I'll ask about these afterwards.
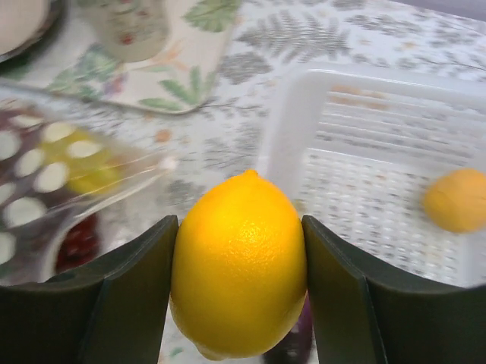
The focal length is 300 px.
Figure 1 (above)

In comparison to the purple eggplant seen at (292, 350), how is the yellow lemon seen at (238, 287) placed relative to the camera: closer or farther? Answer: closer
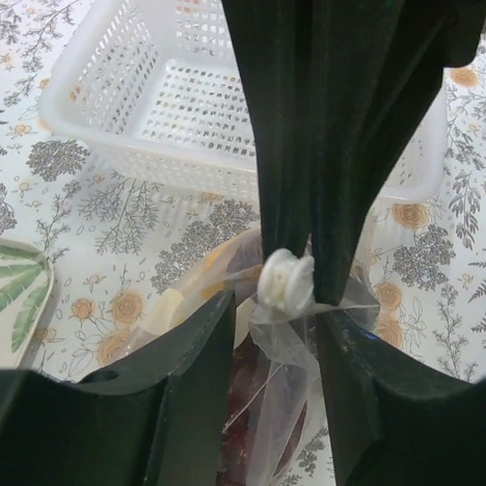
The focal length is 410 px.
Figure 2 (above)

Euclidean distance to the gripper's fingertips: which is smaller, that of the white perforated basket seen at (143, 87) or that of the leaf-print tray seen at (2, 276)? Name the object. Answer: the leaf-print tray
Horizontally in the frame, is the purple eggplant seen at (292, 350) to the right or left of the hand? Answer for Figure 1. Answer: right
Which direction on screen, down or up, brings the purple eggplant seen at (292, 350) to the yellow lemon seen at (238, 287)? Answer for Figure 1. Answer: up
